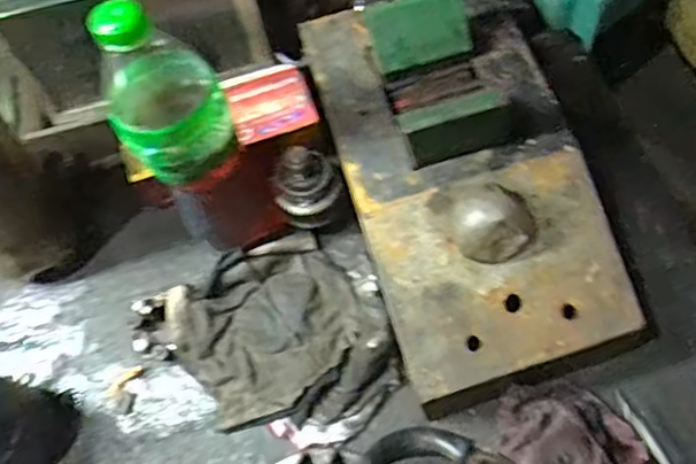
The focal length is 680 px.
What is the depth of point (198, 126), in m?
0.486
